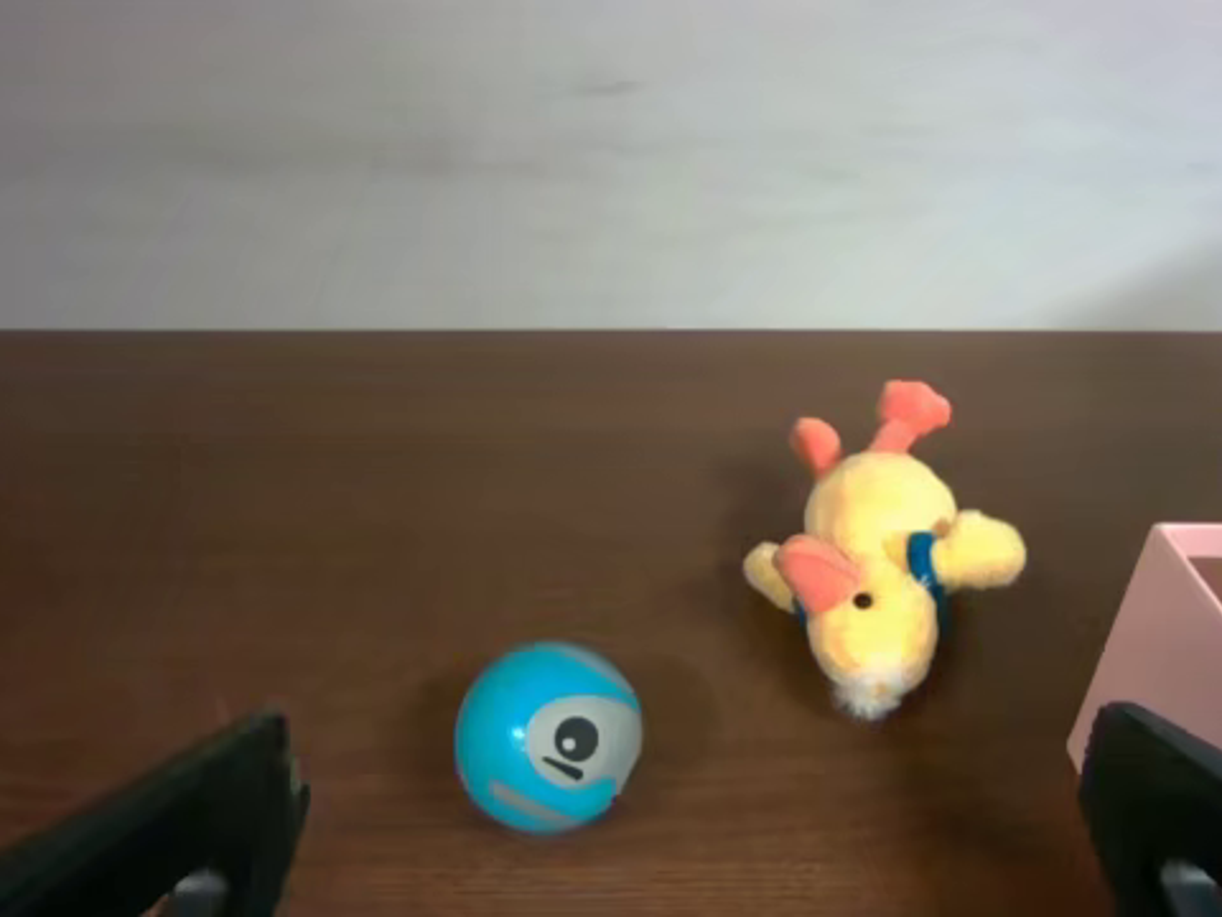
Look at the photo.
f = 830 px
(1) For the yellow plush duck at <864, 574> to have a larger x coordinate than the blue ball at <548, 729>, which way must the x-axis increase across the image: left or right?
Solution: Right.
(2) Which direction should the yellow plush duck at <864, 574> be nudged, left or right, to bring it sideways toward the blue ball at <548, 729> in the picture?
Solution: Left.
